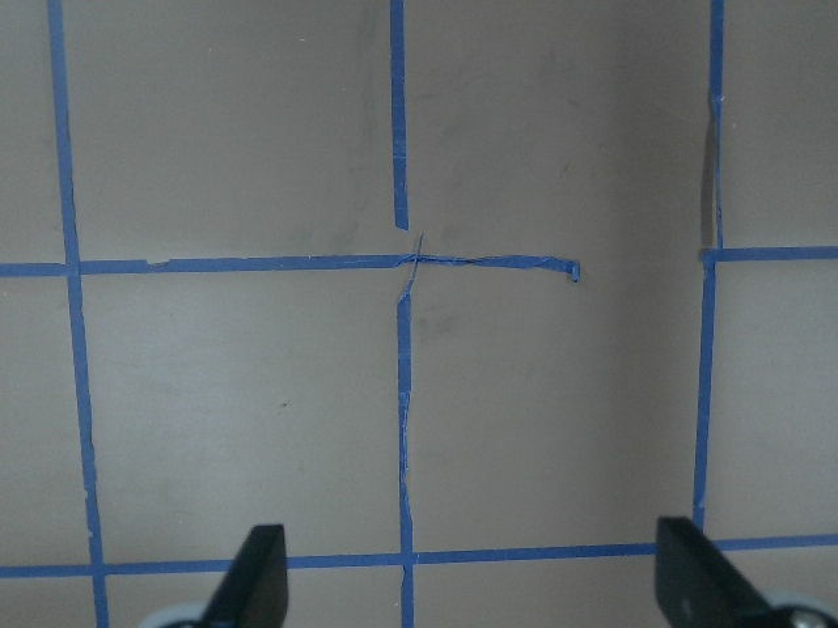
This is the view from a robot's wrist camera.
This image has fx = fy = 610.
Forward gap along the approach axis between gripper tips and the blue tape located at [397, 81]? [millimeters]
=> 302 millimetres.
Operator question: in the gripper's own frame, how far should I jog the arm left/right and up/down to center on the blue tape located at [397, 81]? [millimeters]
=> 32 millimetres left, then 198 millimetres up.
